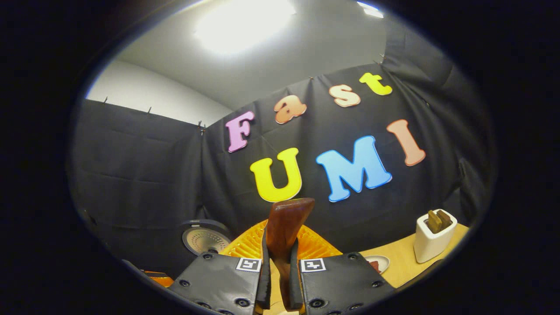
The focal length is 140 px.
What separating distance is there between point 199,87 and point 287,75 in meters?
1.266

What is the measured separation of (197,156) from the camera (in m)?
1.057

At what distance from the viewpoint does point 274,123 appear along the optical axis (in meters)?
0.866

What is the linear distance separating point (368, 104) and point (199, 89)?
2091 mm

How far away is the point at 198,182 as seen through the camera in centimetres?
94.5

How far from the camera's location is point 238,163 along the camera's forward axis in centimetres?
87.5

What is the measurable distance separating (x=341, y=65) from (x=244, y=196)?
153.9 centimetres

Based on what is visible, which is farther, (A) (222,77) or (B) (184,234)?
(A) (222,77)

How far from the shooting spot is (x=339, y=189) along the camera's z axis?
2.046ft

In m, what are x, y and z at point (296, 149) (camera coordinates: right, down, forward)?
(0.082, -0.068, 0.761)

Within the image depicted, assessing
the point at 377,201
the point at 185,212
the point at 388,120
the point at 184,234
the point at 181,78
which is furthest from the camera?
the point at 181,78

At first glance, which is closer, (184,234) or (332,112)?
(184,234)

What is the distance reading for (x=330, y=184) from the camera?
2.125 ft

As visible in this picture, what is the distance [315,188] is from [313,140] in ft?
0.945

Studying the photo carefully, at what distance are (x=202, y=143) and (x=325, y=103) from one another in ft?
3.487

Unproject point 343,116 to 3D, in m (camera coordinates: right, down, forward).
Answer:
(0.358, -0.286, 0.713)

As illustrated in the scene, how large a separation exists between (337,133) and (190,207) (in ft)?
3.662

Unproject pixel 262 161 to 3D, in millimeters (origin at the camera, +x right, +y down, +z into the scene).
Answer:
(-111, 5, 809)

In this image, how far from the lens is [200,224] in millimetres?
357

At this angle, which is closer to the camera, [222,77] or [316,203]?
[316,203]

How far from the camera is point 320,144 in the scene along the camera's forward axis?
0.722m

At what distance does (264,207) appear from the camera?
2.386 feet

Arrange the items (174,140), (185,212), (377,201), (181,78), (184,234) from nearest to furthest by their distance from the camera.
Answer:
1. (184,234)
2. (377,201)
3. (185,212)
4. (174,140)
5. (181,78)
